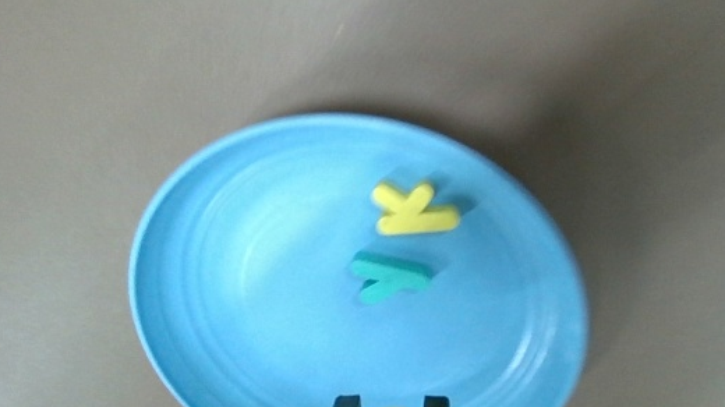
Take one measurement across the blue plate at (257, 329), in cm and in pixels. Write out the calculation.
True size ≈ 18.9 cm
Edge pixels: (130, 288), (580, 285)
Apparent size = √((580 - 130)² + (288 - 285)²) = 450 px
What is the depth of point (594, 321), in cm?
25.1
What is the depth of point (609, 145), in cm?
21.4
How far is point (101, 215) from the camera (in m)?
0.248
